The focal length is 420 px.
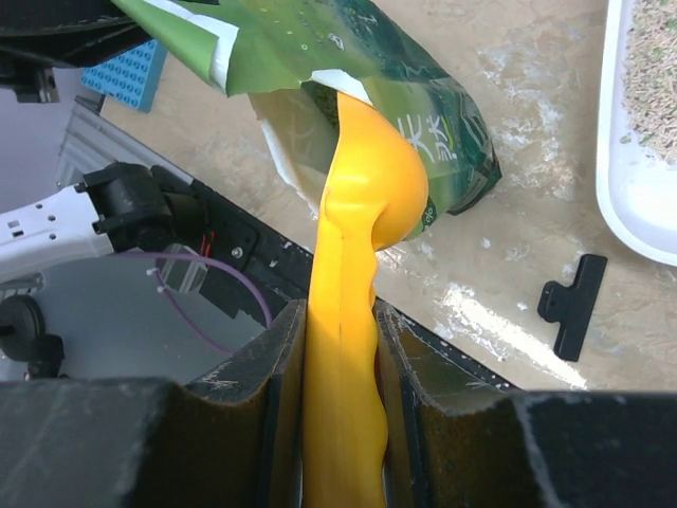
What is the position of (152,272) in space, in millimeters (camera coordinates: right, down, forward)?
(-272, 17, 580)

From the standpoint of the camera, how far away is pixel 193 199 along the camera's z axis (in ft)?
1.704

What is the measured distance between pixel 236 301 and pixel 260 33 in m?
0.374

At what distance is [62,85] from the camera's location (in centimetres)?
61.1

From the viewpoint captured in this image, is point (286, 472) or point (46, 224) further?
point (46, 224)

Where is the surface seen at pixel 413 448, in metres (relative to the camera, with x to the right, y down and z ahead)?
(0.011, 0.031, 0.069)

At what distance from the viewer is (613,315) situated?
37.4cm

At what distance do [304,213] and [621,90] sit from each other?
33.3cm

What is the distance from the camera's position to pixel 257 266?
518 mm

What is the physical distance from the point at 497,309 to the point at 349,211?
303 mm

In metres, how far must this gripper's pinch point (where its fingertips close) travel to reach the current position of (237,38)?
0.131

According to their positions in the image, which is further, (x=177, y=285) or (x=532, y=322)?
(x=177, y=285)

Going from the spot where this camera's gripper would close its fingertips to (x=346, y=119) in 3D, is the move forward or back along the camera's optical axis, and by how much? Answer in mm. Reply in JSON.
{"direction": "forward", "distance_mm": 31}

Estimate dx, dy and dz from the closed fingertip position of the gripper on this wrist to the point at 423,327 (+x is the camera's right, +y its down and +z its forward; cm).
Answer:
(8.3, 5.3, 29.4)

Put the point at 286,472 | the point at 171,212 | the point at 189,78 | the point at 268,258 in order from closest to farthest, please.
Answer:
the point at 286,472 → the point at 171,212 → the point at 268,258 → the point at 189,78

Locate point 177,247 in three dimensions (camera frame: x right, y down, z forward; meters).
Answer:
(-0.229, -0.018, 0.559)

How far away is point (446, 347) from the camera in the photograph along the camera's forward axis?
432 millimetres

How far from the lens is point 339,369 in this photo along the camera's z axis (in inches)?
4.37

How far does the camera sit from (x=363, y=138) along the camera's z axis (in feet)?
0.571

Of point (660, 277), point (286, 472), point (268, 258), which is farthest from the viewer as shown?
point (268, 258)

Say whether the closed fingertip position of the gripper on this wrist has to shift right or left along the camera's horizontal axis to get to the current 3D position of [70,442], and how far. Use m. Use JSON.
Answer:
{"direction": "left", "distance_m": 0.020}

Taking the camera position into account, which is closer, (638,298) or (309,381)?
(309,381)

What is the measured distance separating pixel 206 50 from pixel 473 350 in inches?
14.24

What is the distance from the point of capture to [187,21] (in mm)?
175

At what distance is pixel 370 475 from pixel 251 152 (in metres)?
0.478

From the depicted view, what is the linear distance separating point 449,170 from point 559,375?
239mm

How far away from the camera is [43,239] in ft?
1.234
